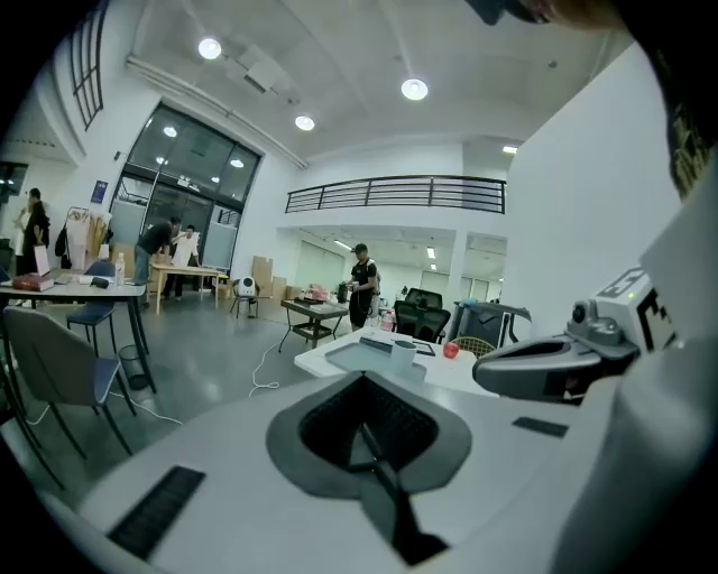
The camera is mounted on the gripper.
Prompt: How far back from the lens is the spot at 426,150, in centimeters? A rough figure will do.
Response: 326 cm

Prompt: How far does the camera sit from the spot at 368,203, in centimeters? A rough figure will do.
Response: 381 cm

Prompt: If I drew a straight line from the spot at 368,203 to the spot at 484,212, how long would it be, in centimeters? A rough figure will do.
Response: 251 cm

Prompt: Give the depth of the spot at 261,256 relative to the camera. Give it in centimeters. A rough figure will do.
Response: 487 cm

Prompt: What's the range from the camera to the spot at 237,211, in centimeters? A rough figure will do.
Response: 413 cm

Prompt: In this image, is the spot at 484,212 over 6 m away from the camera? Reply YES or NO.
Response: NO

